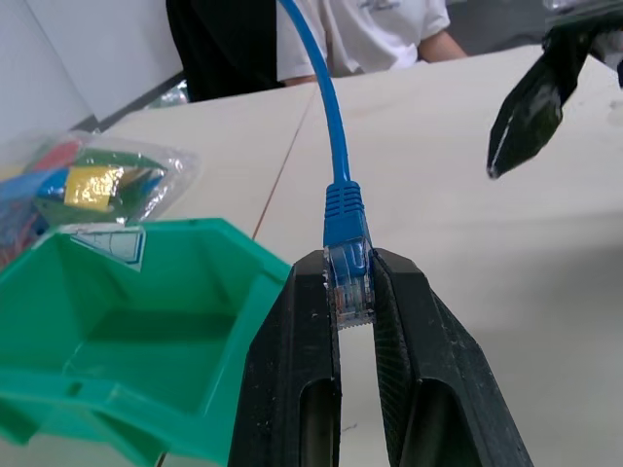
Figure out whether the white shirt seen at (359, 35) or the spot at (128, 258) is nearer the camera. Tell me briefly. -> The spot at (128, 258) is the nearer one.
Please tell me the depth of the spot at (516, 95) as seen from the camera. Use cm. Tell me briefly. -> Around 16.3 cm.
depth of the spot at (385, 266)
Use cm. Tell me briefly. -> Approximately 8.4 cm.
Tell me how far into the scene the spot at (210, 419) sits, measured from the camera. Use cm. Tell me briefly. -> It's about 16.6 cm away.
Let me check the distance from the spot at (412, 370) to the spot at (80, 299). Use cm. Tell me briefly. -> About 27.4 cm apart.
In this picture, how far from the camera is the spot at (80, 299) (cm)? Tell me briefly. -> Somewhere near 26.8 cm.
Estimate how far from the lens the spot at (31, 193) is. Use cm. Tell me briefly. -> Close to 35.3 cm.
